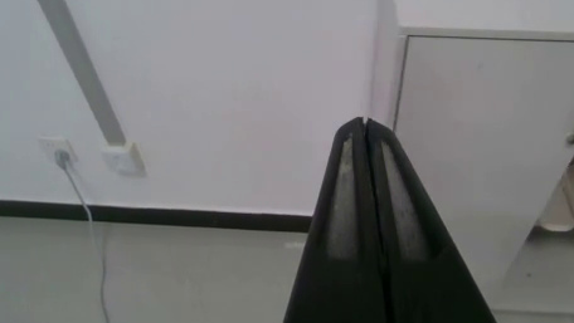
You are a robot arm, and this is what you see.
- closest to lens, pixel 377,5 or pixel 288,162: pixel 377,5
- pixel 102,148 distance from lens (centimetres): 96.9
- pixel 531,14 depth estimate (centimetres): 40.5
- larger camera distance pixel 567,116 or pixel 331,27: pixel 331,27
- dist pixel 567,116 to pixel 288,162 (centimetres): 60.9
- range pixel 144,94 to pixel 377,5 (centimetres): 50.0
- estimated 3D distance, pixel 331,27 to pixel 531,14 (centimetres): 35.6
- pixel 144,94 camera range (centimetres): 86.9
